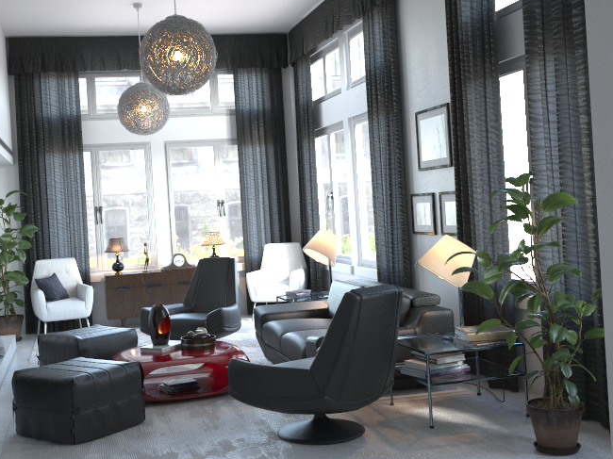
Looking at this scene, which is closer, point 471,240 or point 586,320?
point 586,320

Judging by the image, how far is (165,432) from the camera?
4765 mm

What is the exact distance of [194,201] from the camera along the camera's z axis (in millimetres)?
9735

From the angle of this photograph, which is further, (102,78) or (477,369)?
(102,78)

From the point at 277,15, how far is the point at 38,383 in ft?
17.9

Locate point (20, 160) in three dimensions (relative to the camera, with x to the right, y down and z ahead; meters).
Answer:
(-3.16, -0.76, 9.06)

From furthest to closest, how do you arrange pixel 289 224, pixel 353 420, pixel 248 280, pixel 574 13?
1. pixel 289 224
2. pixel 248 280
3. pixel 353 420
4. pixel 574 13

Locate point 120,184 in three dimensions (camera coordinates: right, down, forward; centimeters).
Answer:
(-214, -52, 950)

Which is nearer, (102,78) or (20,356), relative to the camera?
(20,356)

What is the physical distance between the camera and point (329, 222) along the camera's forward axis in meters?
9.34

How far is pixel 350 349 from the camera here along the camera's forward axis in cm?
415

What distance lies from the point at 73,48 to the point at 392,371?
6241 mm

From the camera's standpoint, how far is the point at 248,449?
433 centimetres

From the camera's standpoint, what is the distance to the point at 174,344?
5.78 m

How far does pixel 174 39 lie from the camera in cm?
518

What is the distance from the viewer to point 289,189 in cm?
1003

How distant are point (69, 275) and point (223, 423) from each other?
15.6 ft

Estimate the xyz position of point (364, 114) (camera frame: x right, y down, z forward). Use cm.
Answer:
(55, -110, 798)

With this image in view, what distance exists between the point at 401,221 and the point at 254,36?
12.4 feet

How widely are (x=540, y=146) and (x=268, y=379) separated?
2.04 meters

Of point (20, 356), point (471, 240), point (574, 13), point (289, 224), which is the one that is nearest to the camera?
point (574, 13)

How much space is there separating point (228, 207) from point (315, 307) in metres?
3.29

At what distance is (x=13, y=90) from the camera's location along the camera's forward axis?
9.14 m
